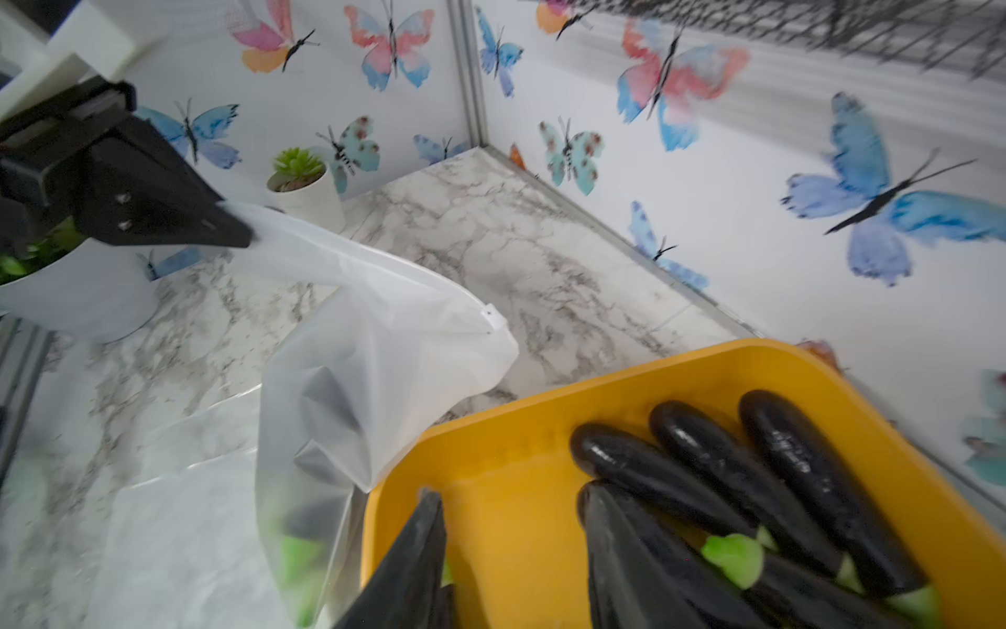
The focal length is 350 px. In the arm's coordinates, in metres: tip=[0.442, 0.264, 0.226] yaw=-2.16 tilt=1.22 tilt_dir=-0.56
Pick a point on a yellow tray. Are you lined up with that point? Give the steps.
Yellow tray: pixel (494, 459)
Where the gripper would land if it went straight down: (531, 607)
Offset right in the image ≈ -0.027 m
Offset up in the image ≈ 0.090 m
Image right, in the arm's axes = (cos(yaw), sin(yaw)) = (cos(-2.16), sin(-2.16)) = (-0.556, -0.831)
Image up, in the arm's axes = (-sin(yaw), cos(yaw)) = (0.831, -0.556)
Move = offset right × image right + offset up × image up = -0.027 × (-0.556, -0.831) + 0.090 × (0.831, -0.556) = (0.090, -0.028) m
Target = tip + move = (0.442, 0.264) + (0.090, -0.028) = (0.532, 0.236) m
Distance to move = √(0.090² + (-0.028)²) = 0.094 m
Lined up (within 0.02 m)? 0.094 ≥ 0.02, so no
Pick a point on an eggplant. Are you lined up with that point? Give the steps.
Eggplant: pixel (798, 453)
Where the gripper would land if it went straight down: (531, 607)
Offset right in the image ≈ 0.192 m
Offset up in the image ≈ 0.076 m
Image right, in the arm's axes = (cos(yaw), sin(yaw)) = (cos(-2.16), sin(-2.16)) = (-0.556, -0.831)
Image up, in the arm's axes = (-sin(yaw), cos(yaw)) = (0.831, -0.556)
Move = offset right × image right + offset up × image up = 0.192 × (-0.556, -0.831) + 0.076 × (0.831, -0.556) = (-0.044, -0.202) m
Target = tip + move = (0.442, 0.264) + (-0.044, -0.202) = (0.398, 0.062) m
Distance to move = √((-0.044)² + (-0.202)²) = 0.207 m
Lined up (within 0.02 m)? 0.207 ≥ 0.02, so no
